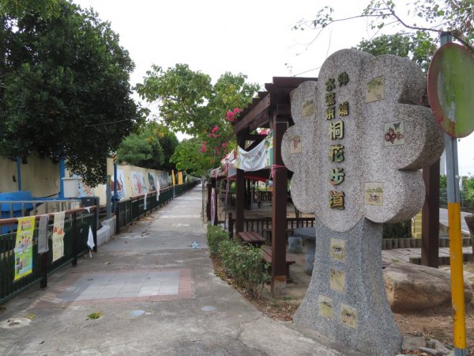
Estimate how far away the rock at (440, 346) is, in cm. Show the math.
Endpoints: (426, 339), (449, 353)
Physical span ≈ 28.5 cm
Apparent span = √((449 - 426)² + (353 - 339)²) = 27 px
Focal length ≈ 350 px
Distance = focal length × physical span / apparent span = 350 × 28.5 / 27 = 369.4 cm
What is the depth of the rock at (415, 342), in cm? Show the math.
Endpoints: (402, 342), (426, 342)
Physical span ≈ 27.0 cm
Apparent span = 426 - 402 = 24 px
Distance = focal length × physical span / apparent span = 350 × 27.0 / 24 = 393.8 cm
